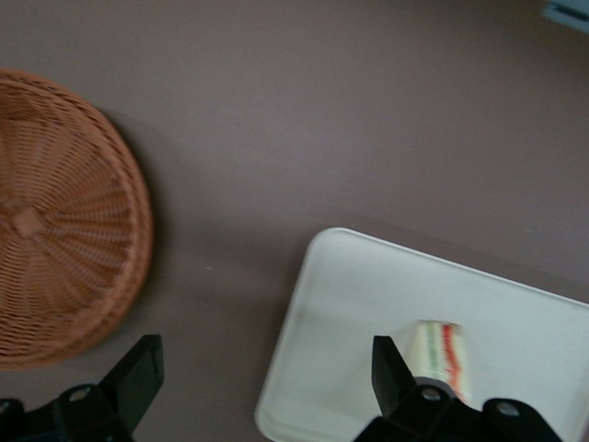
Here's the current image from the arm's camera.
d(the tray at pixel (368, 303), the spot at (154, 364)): 30.6 centimetres
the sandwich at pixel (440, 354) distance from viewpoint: 38.6 centimetres
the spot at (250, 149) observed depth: 39.2 centimetres
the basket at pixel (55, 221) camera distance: 38.2 centimetres
